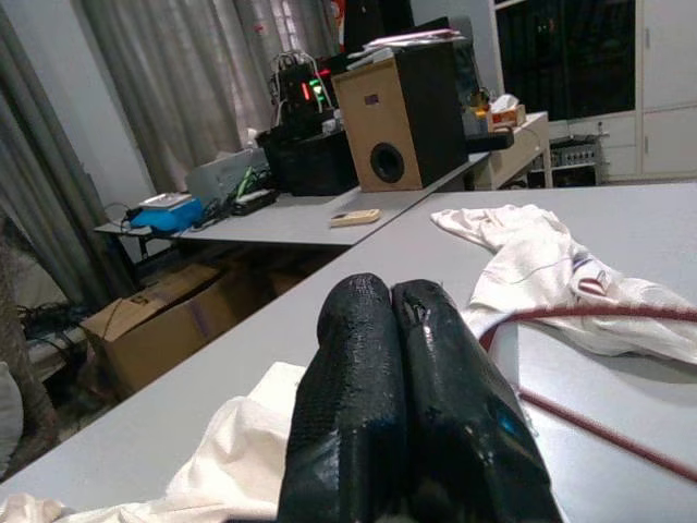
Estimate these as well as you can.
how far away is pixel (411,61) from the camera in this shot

Around 103.5cm.

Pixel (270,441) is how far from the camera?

Around 39.6cm.

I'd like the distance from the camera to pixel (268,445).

Around 39.3cm.

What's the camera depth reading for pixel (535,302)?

Around 53.5cm.

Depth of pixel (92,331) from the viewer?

Around 118.6cm.

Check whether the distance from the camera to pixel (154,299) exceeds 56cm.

Yes.

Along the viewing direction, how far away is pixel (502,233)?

Around 71.1cm.

